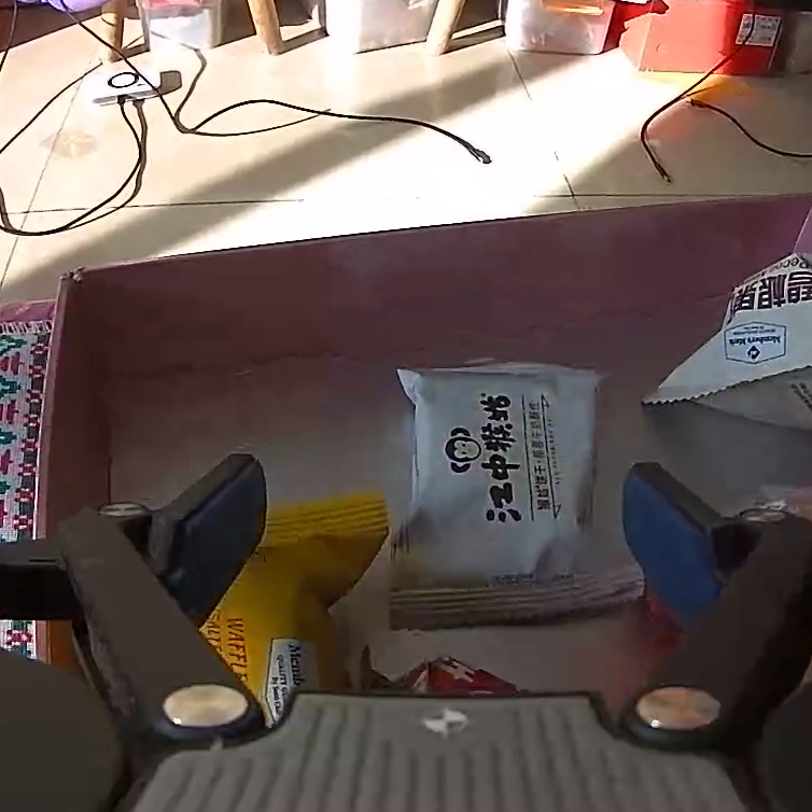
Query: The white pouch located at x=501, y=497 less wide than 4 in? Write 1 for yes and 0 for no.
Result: 1
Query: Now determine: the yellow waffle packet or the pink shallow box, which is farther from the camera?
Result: The pink shallow box.
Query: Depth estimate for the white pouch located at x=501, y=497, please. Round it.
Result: 8 in.
